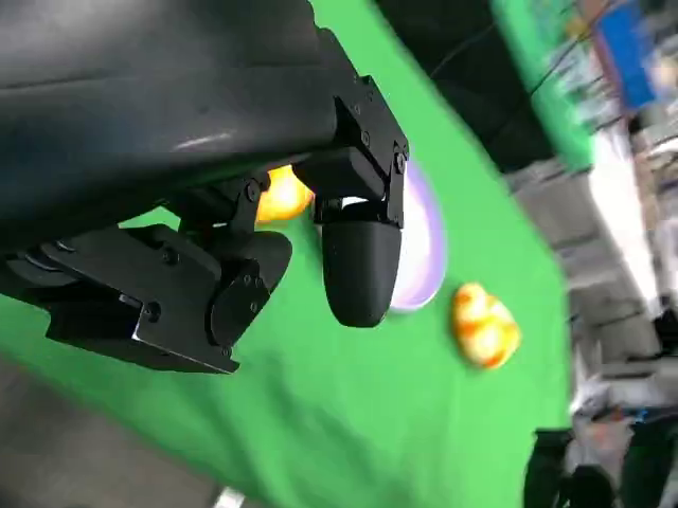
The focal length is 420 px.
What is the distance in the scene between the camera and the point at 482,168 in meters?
0.706

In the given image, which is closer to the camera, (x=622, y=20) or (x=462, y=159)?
(x=462, y=159)

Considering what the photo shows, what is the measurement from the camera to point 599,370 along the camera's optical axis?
83.96 inches

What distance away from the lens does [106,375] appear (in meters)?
0.232

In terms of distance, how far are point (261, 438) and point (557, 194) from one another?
1.229 metres

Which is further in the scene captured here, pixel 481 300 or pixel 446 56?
pixel 446 56

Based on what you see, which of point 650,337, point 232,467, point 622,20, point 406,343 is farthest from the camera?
point 650,337

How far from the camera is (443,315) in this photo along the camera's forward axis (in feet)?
1.609

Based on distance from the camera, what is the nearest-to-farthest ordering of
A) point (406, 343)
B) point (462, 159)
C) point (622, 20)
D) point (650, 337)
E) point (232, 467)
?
point (232, 467) < point (406, 343) < point (462, 159) < point (622, 20) < point (650, 337)

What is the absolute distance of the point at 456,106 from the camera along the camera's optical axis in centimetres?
102.1

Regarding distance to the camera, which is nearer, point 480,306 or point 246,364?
point 246,364

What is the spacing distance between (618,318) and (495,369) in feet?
6.507

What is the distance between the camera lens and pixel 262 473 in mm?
291

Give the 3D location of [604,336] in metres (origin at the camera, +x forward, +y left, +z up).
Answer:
(2.194, -1.378, -0.429)

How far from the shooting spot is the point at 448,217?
569mm

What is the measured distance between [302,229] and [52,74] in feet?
1.039

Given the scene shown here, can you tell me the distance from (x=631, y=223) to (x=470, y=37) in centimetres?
87.6

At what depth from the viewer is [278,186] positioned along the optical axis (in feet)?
1.014

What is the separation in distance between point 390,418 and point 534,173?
90.3 centimetres

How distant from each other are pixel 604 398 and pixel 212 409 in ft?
7.610

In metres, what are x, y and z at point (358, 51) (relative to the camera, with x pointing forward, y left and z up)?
(0.524, -0.018, 0.259)

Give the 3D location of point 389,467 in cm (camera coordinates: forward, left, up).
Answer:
(36.2, -3.9, -18.6)

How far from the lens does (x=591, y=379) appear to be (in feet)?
6.946
